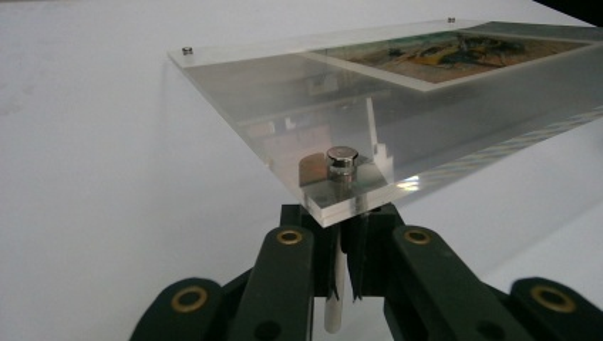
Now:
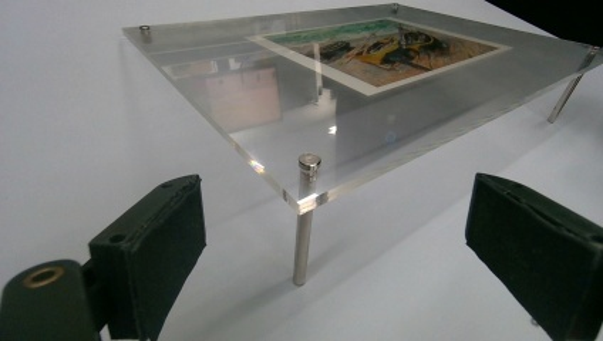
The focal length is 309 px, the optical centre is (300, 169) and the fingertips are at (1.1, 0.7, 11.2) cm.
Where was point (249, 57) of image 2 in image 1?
[287, 67]
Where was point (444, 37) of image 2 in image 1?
[515, 40]
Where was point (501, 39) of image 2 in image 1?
[592, 37]
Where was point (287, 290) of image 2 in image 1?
out of view
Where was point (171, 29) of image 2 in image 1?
[214, 50]
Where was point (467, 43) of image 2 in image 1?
[546, 42]
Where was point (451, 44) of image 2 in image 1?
[526, 45]
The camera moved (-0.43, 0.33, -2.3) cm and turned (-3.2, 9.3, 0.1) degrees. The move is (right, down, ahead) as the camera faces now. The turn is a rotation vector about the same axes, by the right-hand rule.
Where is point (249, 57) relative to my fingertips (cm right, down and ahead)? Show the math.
Match in image 1: (287, 67)
Lens distortion: small
Without the rotation = (287, 67) rotated by (3.2, -9.3, -0.1) degrees = (235, 45)
Disparity in x = 235 − 249 = -14 px
Pixels from centre = 235 − 300 = -65 px
Depth = (focal length × move right − pixels from centre × move ahead) ÷ disparity = (309 × (-0.43) − (-65) × (-2.3)) ÷ (-14) = (-132.87 − 149.5) ÷ (-14) = -282.37 ÷ (-14) = 20.2 cm
Right of the camera = (x − centre x) × depth ÷ focal length = (249 − 300) × 20.2 ÷ 309 = -3.3 cm
Down from the camera = (y − centre y) × depth ÷ focal length = (57 − 169) × 20.2 ÷ 309 = -7.3 cm
Offset = (right, down, depth) − fingertips = (-3.3, -7.3, 20.2) − (1.1, 0.7, 11.2) = (-4.4, -8.0, 9.0) cm
Between the fingers? no
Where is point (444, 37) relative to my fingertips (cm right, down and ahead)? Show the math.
Match in image 1: (515, 40)
Lens distortion: small
Without the rotation = (515, 40) rotated by (3.2, -9.3, -0.1) degrees = (451, 32)
Disparity in x = 451 − 444 = 7 px, too small to triangulate
Depth by eye ≈ 26.7 cm
Right of the camera ≈ 12.6 cm
Down from the camera ≈ -11.6 cm
Offset = (right, down, depth) − fingertips = (12.6, -11.6, 26.7) − (1.1, 0.7, 11.2) = (11.5, -12.3, 15.5) cm
Between the fingers? no
